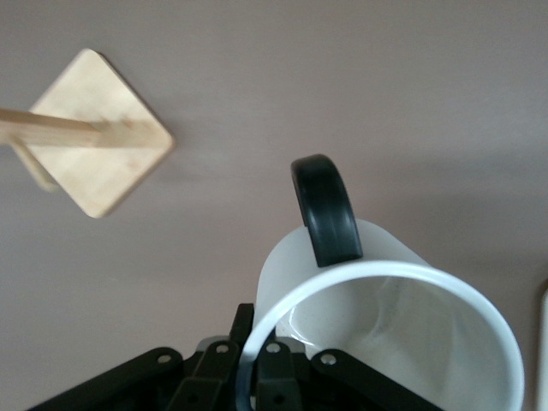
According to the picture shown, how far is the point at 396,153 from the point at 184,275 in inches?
12.62

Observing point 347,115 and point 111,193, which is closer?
point 347,115

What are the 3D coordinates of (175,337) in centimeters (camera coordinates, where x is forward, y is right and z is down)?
(47.4, -14.5, 18.4)

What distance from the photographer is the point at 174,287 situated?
0.462m

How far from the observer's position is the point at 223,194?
43.3 cm

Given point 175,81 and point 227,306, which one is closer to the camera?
point 175,81

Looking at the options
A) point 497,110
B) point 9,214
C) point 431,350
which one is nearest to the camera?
point 431,350

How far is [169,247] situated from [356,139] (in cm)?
28.5

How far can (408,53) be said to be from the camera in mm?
384

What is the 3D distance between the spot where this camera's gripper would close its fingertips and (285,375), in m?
0.069

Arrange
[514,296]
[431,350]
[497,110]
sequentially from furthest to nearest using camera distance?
[514,296] > [497,110] > [431,350]

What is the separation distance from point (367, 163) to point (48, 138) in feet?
1.180

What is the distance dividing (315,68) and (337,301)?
0.302 meters

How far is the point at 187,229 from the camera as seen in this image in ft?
1.464

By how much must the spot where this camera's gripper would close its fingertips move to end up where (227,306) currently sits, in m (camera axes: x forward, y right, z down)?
(0.293, -0.058, 0.072)

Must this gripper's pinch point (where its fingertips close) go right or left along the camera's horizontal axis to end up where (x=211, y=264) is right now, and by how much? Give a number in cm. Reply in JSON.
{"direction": "left", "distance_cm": 7.8}

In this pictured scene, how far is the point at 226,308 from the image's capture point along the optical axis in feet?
1.504

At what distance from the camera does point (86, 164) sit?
43.6 cm

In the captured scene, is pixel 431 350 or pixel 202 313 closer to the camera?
pixel 431 350

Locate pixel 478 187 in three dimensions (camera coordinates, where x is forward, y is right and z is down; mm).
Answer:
(398, 244, -27)

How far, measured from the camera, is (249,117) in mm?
414

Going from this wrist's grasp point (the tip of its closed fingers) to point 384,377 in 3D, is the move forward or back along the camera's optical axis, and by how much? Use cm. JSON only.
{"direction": "back", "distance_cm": 6.3}

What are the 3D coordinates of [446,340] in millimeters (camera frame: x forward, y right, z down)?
(154, 80, 61)

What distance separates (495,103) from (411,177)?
0.125 meters

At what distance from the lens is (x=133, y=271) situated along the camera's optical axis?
18.28 inches

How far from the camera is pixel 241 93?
1.347 ft

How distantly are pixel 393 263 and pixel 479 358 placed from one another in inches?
2.59
